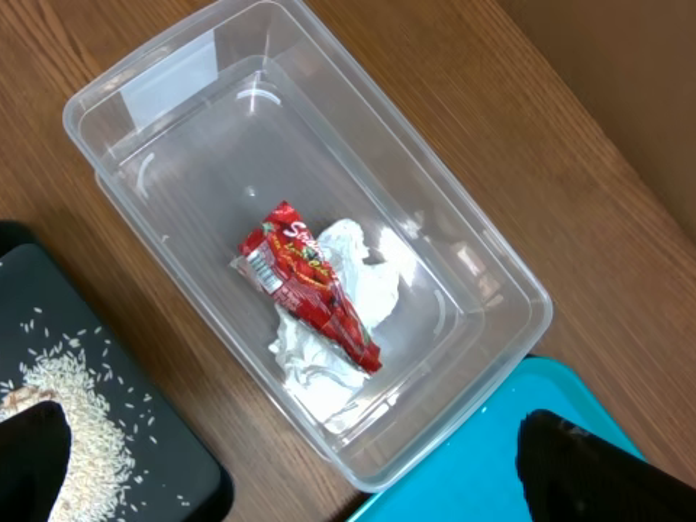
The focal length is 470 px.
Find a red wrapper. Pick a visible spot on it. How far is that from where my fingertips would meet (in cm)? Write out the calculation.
Where the fingertips would meet: pixel (292, 429), depth ≈ 9.5 cm
Red wrapper: pixel (286, 267), depth ≈ 33.7 cm
Forward = object depth - fingertip depth = 33.7 - 9.5 = 24.2 cm
Right of the fingertips ≈ -0.7 cm
Down from the fingertips ≈ -3.0 cm
Straight-line distance = √(forward² + right² + down²) = √(24.2² + (-0.7)² + (-3.0)²) = 24.4 cm
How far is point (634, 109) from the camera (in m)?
0.443
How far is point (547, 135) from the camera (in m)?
0.469
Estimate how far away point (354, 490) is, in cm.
38.5
